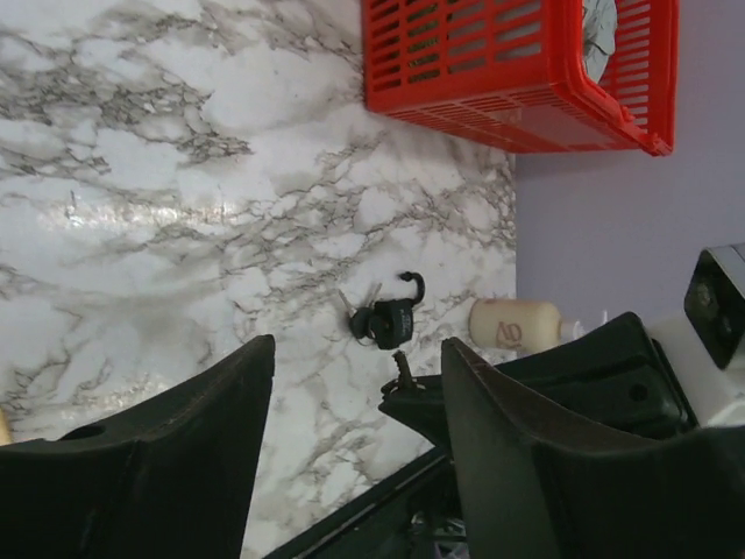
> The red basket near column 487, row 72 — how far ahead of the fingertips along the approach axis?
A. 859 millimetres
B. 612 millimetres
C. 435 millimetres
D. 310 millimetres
D
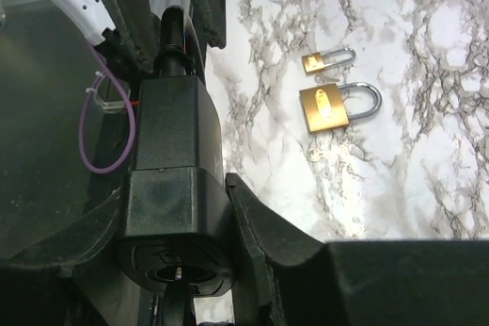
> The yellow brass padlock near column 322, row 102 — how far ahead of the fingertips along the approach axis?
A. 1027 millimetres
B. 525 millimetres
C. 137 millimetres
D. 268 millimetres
D
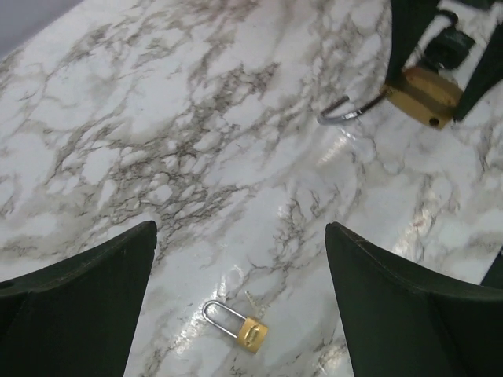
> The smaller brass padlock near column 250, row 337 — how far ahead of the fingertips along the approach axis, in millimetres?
9 millimetres
